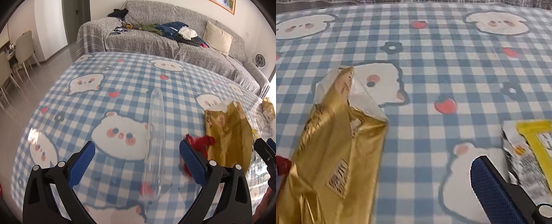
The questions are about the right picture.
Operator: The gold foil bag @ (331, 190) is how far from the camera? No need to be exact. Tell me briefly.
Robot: Its depth is about 16 cm.
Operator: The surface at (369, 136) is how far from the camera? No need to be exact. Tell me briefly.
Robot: Its depth is about 22 cm.
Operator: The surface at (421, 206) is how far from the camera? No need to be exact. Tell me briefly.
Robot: Its depth is about 19 cm.
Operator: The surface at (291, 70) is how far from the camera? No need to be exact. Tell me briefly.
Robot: Its depth is about 29 cm.
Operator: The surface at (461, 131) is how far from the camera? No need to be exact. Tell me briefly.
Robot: Its depth is about 24 cm.
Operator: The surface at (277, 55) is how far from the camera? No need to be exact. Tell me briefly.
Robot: Its depth is about 31 cm.
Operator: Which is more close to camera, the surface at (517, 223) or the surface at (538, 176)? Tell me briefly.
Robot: The surface at (517, 223) is in front.
